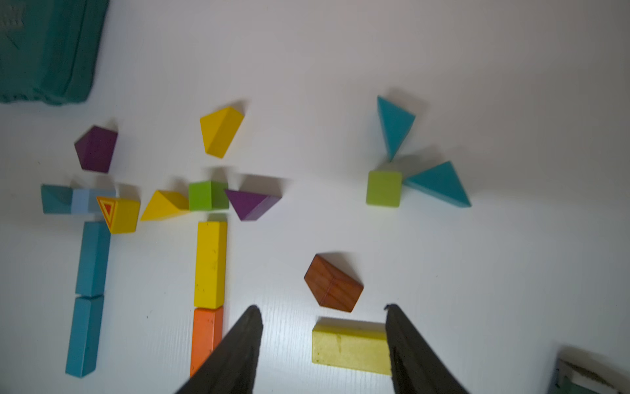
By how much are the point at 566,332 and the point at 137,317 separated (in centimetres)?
45.3

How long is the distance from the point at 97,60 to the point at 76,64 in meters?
0.028

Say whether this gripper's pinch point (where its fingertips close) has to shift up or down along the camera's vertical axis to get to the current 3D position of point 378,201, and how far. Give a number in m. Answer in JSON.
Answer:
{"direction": "up", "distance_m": 0.043}

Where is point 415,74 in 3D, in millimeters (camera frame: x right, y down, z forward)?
(101, -116, 233)

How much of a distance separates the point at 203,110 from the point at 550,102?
376 millimetres

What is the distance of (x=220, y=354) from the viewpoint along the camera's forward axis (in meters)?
0.068

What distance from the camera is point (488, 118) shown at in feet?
0.704

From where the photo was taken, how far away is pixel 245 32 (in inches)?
11.16

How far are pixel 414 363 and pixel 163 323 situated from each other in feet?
1.045

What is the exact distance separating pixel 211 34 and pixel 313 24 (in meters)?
0.142

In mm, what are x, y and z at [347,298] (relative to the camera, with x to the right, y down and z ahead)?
(27, 95, 214)

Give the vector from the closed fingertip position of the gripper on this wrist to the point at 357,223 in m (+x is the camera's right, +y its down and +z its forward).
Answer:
(0.039, -0.021, 0.136)

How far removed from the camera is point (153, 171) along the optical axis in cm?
29.5

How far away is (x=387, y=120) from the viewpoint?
0.207 metres

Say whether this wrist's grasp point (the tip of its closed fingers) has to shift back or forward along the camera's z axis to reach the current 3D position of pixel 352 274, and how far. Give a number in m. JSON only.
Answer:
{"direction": "forward", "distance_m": 0.133}

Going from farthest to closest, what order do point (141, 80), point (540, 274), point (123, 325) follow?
point (141, 80) > point (123, 325) > point (540, 274)

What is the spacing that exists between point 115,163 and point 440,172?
1.356 ft

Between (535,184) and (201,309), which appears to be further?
(201,309)

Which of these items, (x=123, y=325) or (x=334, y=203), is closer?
(x=334, y=203)

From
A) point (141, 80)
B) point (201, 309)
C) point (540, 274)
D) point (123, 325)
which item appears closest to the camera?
point (540, 274)

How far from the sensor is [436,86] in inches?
8.96

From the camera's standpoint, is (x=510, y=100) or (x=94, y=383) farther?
(x=94, y=383)

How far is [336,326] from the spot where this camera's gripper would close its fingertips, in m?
0.153

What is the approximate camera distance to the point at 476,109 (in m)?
0.218

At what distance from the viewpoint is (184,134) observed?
28.9 cm

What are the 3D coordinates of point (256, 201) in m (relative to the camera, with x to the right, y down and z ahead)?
(-0.066, 0.008, 0.227)

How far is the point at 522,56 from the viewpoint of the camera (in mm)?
213
